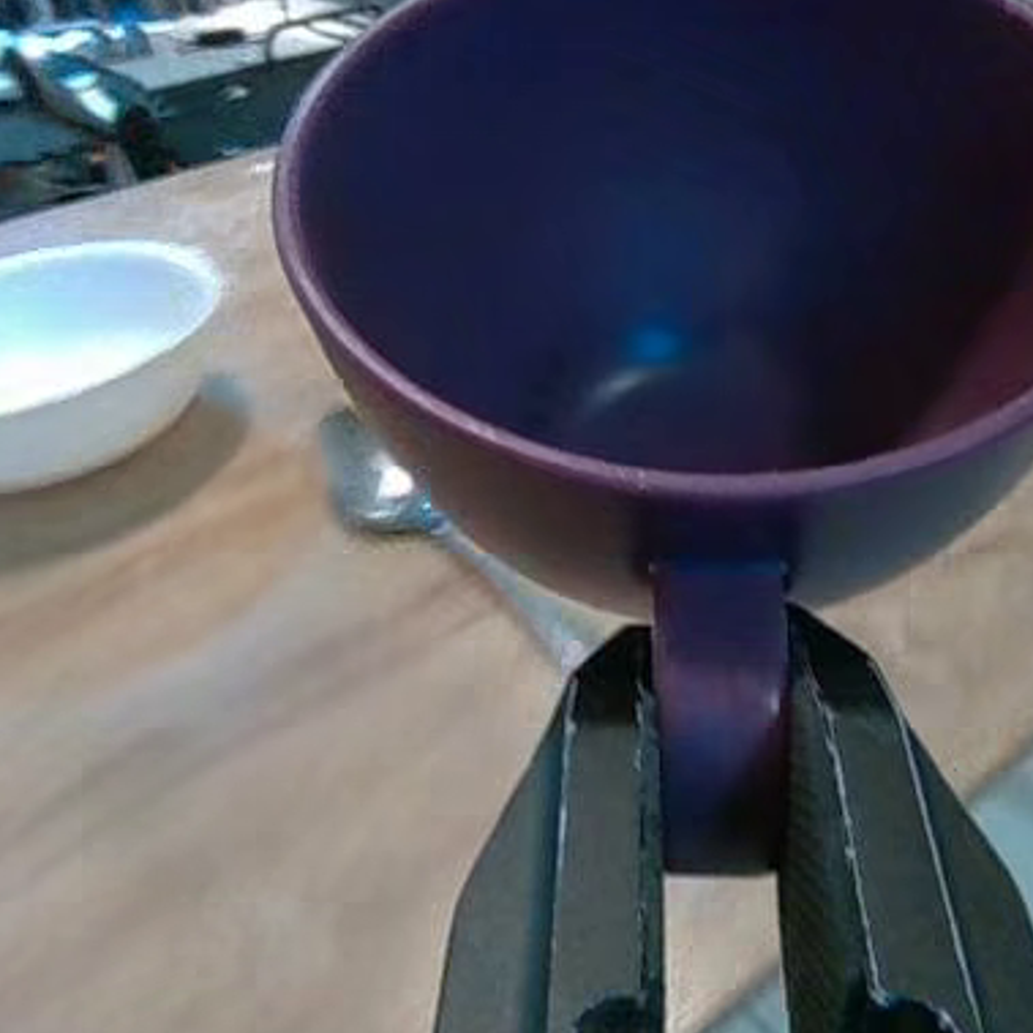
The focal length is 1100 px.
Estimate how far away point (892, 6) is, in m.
0.132
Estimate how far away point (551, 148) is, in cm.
15.0
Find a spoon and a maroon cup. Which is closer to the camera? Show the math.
Spoon: at (377, 497), depth ≈ 34.8 cm
Maroon cup: at (718, 249), depth ≈ 16.5 cm
Compare the depths: 16.5 < 34.8
Answer: maroon cup
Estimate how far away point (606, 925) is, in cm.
6.9
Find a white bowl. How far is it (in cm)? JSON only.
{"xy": [20, 372], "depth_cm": 42.8}
